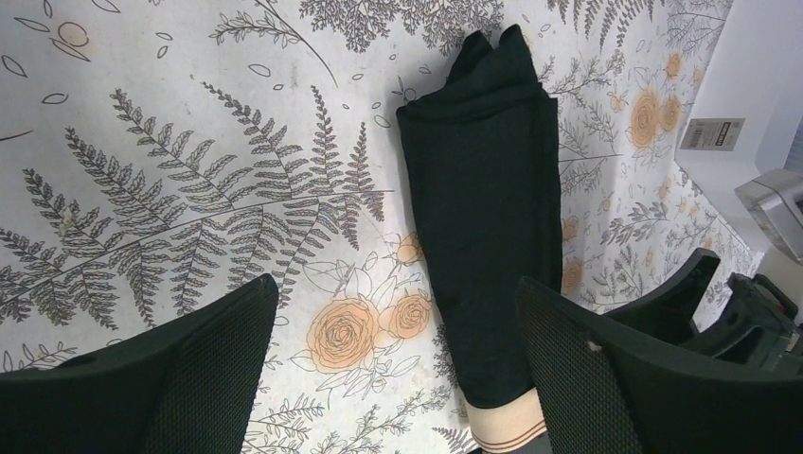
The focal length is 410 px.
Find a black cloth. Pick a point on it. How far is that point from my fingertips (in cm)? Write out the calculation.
Where the fingertips would meet: at (397, 282), depth ≈ 14.9 cm
Black cloth: at (477, 128), depth ≈ 19.8 cm
Forward = object depth − fingertip depth = 19.8 − 14.9 = 4.9 cm
Right of the fingertips ≈ 3.8 cm
Down from the fingertips ≈ -6.9 cm
Distance = √(forward² + right² + down²) = √(4.9² + 3.8² + (-6.9)²) = 9.3 cm
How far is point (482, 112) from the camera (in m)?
0.197
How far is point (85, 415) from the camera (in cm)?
5.9
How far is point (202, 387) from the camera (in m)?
0.093
